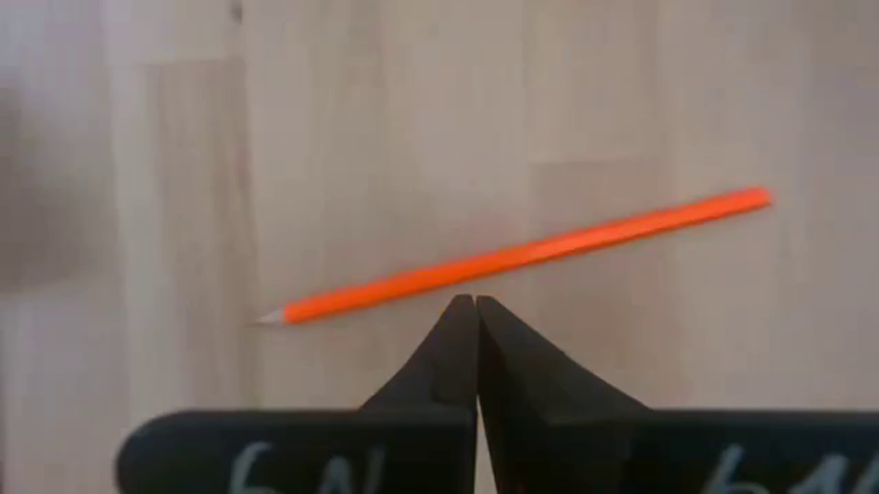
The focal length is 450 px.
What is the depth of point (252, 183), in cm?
14.7
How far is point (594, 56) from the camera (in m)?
0.146
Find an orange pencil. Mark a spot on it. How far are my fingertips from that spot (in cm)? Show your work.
Where the fingertips would meet: at (482, 321), depth: about 10.9 cm
Orange pencil: at (414, 281), depth: about 14.4 cm
Forward = object depth - fingertip depth = 14.4 - 10.9 = 3.5 cm
Right of the fingertips: about -1.9 cm
Down from the fingertips: about -0.7 cm
Straight-line distance = sqrt(forward^2 + right^2 + down^2) = sqrt(3.5^2 + (-1.9)^2 + (-0.7)^2) = 4.0 cm
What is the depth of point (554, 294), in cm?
14.5
